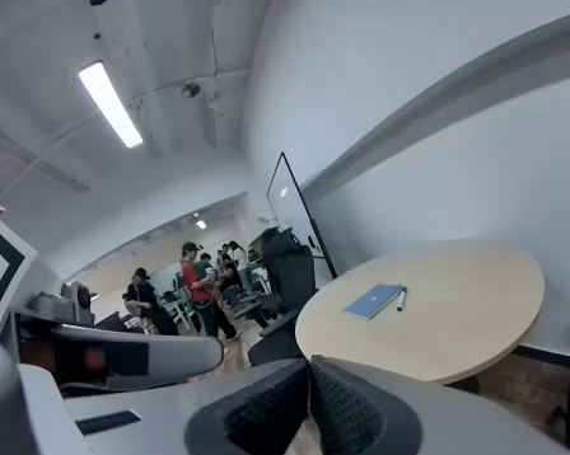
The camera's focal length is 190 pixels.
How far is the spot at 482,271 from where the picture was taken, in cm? 42.4 cm from the camera.
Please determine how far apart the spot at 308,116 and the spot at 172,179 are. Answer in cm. About 288.1 cm.
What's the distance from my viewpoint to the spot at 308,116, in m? 1.408 m or so.
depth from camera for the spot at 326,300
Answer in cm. Its depth is about 78.2 cm.
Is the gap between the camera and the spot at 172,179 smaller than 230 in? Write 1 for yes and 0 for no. 1
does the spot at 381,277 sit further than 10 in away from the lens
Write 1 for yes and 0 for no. 1
